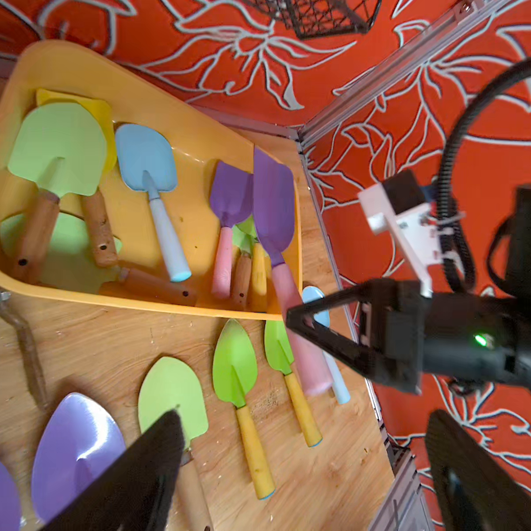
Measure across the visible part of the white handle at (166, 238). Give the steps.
True size ≈ 10.8 cm
Opposite edges: (152, 197), (182, 281)
Size in the image = √((182 − 152)² + (281 − 197)²) = 89 px
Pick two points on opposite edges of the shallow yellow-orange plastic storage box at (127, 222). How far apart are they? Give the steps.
True size ≈ 24.9 cm
Opposite edges: (117, 306), (145, 81)
Size in the image = √((145 − 117)² + (306 − 81)²) = 227 px
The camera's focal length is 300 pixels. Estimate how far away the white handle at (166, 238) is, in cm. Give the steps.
Distance from the camera = focal length × true size / size in the image = 300 × 10.8 / 89 = 36.4 cm
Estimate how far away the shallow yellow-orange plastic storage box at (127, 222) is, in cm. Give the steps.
Distance from the camera = focal length × true size / size in the image = 300 × 24.9 / 227 = 32.9 cm
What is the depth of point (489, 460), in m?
0.071
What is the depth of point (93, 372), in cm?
30.5
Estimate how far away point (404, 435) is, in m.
0.691
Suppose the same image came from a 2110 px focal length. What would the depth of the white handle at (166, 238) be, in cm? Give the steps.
Distance from the camera = focal length × true size / size in the image = 2110 × 10.8 / 89 = 256.0 cm
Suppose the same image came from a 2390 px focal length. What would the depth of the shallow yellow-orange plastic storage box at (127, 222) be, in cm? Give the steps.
Distance from the camera = focal length × true size / size in the image = 2390 × 24.9 / 227 = 262.2 cm
